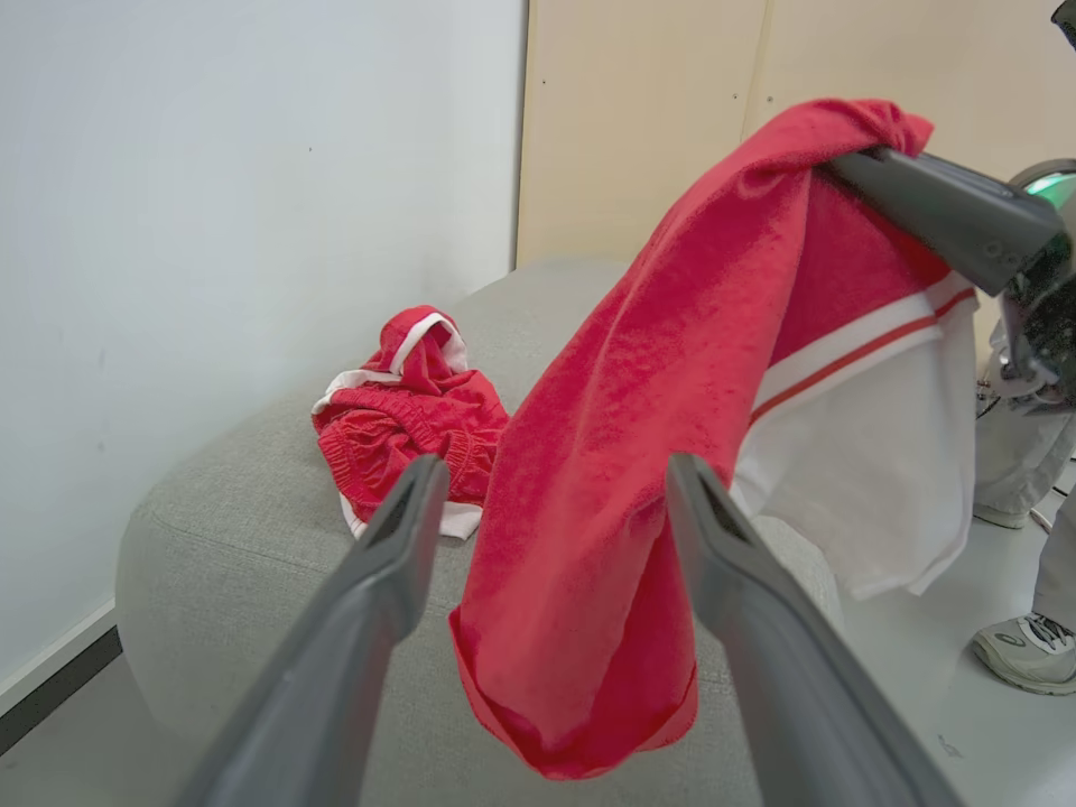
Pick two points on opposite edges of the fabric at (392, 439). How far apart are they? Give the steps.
Physical size ≈ 14.3 cm
Edge pixels: (329, 463), (499, 400)
Apparent size = √((499 - 329)² + (463 - 400)²) = 181 px
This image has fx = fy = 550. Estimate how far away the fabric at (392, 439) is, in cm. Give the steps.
Distance = focal length · physical size / apparent size = 550 · 14.3 / 181 = 43.5 cm
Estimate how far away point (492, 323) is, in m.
0.700
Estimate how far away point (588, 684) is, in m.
0.195
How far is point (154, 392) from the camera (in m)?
0.642
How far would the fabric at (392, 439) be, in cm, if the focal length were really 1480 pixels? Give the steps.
Distance = focal length · physical size / apparent size = 1480 · 14.3 / 181 = 116.9 cm
